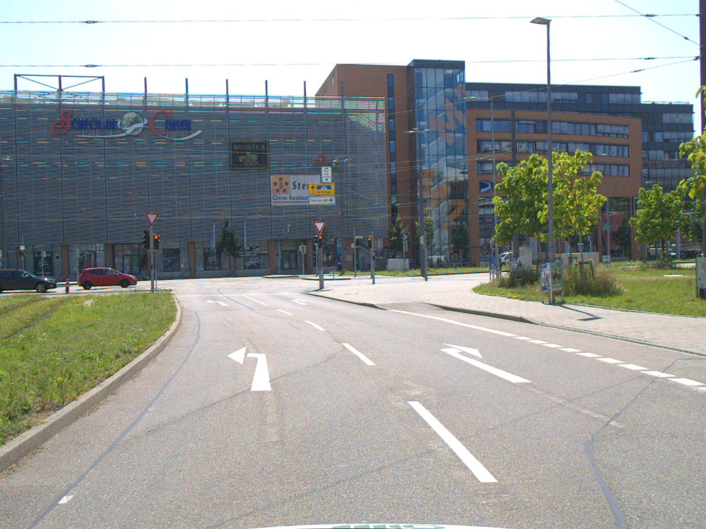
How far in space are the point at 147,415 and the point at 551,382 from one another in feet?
16.4

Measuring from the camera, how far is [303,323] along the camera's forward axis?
19.1 metres

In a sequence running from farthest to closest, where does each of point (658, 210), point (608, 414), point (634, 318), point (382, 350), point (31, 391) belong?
point (658, 210), point (634, 318), point (382, 350), point (31, 391), point (608, 414)

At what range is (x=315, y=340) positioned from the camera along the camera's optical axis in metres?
14.9

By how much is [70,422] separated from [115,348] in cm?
582

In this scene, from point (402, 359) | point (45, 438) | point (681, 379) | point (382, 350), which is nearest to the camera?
point (45, 438)

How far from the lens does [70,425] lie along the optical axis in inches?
269

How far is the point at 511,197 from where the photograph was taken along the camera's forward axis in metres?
34.1

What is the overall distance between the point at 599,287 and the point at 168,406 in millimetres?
20273

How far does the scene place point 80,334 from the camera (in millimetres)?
15175

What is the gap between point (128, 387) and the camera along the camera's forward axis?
30.0ft

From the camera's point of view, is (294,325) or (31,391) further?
(294,325)

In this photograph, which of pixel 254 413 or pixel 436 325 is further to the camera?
pixel 436 325

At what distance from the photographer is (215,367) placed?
10.9m

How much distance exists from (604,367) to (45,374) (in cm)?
769

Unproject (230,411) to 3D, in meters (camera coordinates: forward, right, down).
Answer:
(7.50, -1.29, 1.47)

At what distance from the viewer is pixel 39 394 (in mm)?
8164

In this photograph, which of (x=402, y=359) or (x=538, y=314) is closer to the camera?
(x=402, y=359)

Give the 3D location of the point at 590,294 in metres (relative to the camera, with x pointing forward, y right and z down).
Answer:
(24.17, 8.05, 0.97)

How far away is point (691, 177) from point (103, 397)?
15.4 metres

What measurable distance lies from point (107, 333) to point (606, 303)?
44.9 feet

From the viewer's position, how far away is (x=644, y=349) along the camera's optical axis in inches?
491

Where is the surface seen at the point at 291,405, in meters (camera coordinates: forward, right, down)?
(7.90, -0.69, 1.49)
